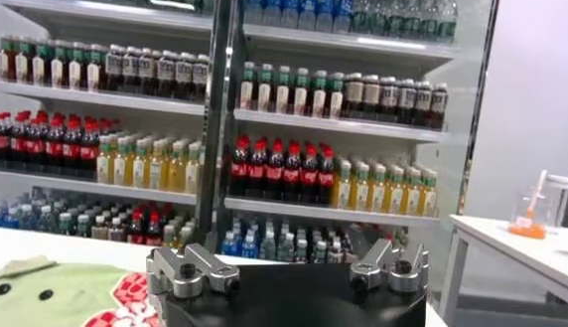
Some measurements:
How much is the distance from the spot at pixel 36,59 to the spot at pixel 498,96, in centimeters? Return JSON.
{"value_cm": 231.8}
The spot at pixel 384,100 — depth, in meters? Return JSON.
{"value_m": 1.358}
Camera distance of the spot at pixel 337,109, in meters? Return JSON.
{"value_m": 1.350}
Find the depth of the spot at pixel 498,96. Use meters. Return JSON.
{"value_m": 1.910}
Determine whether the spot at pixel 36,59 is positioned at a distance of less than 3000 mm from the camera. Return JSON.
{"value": true}
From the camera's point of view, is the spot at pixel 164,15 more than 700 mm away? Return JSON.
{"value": true}
